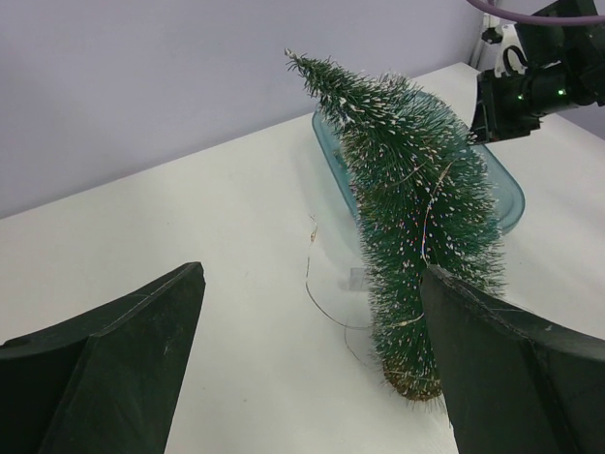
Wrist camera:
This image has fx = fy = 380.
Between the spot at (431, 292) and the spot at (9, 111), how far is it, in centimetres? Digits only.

67.6

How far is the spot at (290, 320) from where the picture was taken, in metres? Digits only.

0.506

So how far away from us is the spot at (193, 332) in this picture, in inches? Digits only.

5.5

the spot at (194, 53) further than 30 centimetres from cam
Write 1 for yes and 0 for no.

1

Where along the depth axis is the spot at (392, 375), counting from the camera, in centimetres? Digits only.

42.2

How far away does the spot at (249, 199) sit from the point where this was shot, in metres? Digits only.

0.661

